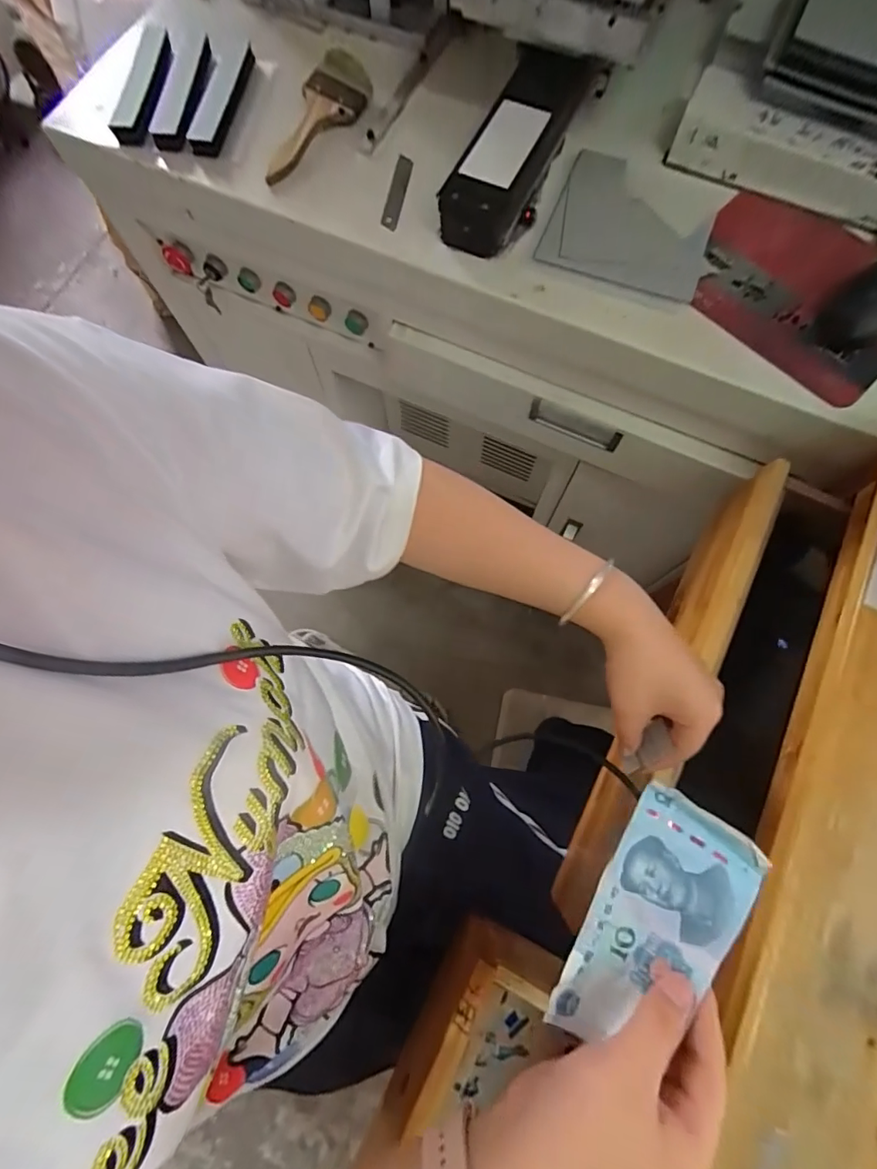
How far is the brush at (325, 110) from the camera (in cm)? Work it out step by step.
Opposite edges: (358, 60), (269, 186)
Actual size parallel to the image plane ≈ 16.3 cm
Size in the image = √((358 − 269)² + (186 − 60)²) = 154 px
Focal length ≈ 500 px
Distance = focal length × actual size ÷ size in the image = 500 × 16.3 ÷ 154 = 52.9 cm
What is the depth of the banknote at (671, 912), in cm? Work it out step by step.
Opposite edges: (702, 808), (588, 1043)
Actual size parallel to the image plane ≈ 13.8 cm
Size in the image = √((702 − 588)² + (1043 − 808)²) = 261 px
Distance = focal length × actual size ÷ size in the image = 500 × 13.8 ÷ 261 = 26.4 cm
